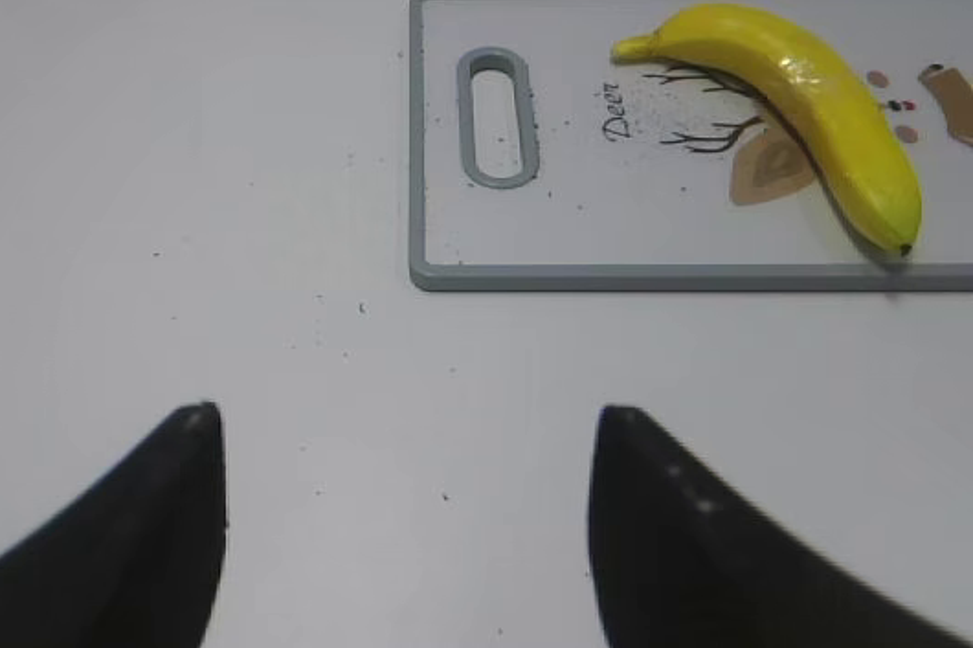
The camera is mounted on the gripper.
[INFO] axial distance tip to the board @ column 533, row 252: 0.29 m
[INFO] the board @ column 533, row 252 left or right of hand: right
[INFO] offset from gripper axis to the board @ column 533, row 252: right 0.06 m / down 0.08 m
